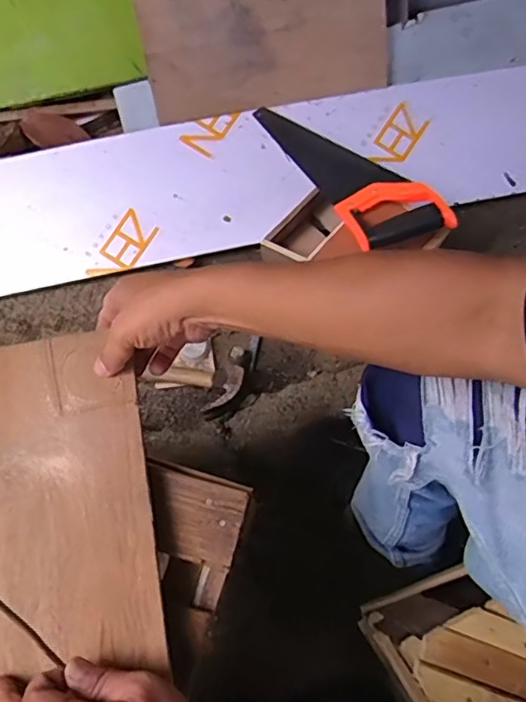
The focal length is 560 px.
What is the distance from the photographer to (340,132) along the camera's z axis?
3.424 ft

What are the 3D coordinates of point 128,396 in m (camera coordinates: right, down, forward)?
(-0.116, 0.039, 0.488)

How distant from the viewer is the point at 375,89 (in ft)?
3.46

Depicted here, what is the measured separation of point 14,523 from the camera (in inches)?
17.84

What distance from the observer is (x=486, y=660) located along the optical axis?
0.52m

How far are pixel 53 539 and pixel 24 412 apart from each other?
10.8 cm

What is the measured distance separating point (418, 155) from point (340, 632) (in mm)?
834

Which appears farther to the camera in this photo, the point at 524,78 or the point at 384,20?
the point at 524,78

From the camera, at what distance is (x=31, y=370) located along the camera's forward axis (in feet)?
1.61

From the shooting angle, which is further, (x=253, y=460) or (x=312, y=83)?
(x=312, y=83)

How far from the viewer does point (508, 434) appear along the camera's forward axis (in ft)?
1.39

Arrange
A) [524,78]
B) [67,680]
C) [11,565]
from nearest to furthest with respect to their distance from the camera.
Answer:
[67,680], [11,565], [524,78]

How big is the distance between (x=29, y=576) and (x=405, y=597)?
508 mm

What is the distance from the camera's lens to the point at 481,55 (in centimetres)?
113.9

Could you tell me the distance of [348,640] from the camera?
2.690 feet

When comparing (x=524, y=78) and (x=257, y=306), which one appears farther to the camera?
(x=524, y=78)

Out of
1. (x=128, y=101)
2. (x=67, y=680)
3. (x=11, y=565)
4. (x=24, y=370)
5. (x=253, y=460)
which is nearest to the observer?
(x=67, y=680)

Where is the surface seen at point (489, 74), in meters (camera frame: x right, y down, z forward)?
(0.466, -0.567, 1.144)

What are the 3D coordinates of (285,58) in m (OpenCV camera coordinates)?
(0.040, -0.531, 1.014)

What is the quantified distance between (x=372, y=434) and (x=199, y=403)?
0.53 metres

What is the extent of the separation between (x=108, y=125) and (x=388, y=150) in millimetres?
530

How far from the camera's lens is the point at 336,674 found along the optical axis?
0.79 meters

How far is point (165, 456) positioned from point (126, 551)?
43.9 centimetres
